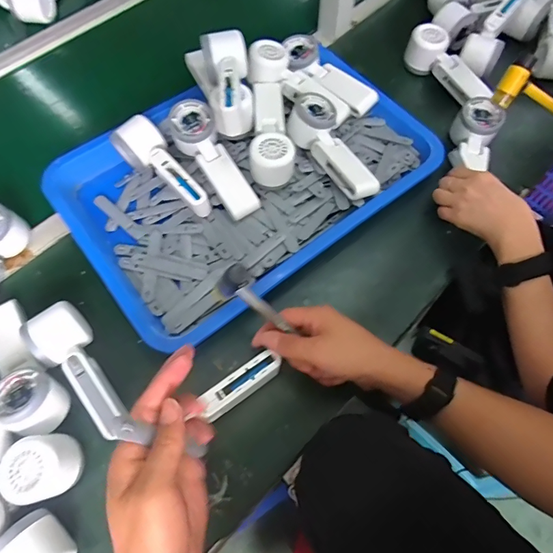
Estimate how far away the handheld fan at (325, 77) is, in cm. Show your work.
Endpoints: (284, 39), (367, 111)
True span ≈ 16.5 cm
Span in pixels = sqrt((367 - 284)^2 + (111 - 39)^2) = 110 px
Focal length ≈ 410 px
Distance = focal length * true span / span in pixels = 410 * 16.5 / 110 = 61.5 cm
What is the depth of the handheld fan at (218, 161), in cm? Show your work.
Endpoints: (178, 103), (241, 219)
True span ≈ 17.6 cm
Span in pixels = sqrt((241 - 178)^2 + (219 - 103)^2) = 132 px
Distance = focal length * true span / span in pixels = 410 * 17.6 / 132 = 54.7 cm
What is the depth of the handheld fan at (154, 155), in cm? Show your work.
Endpoints: (127, 120), (204, 217)
True span ≈ 16.2 cm
Span in pixels = sqrt((204 - 127)^2 + (217 - 120)^2) = 124 px
Distance = focal length * true span / span in pixels = 410 * 16.2 / 124 = 53.6 cm
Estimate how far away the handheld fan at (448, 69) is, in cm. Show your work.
Endpoints: (412, 31), (466, 102)
True span ≈ 13.8 cm
Span in pixels = sqrt((466 - 412)^2 + (102 - 31)^2) = 89 px
Distance = focal length * true span / span in pixels = 410 * 13.8 / 89 = 63.6 cm
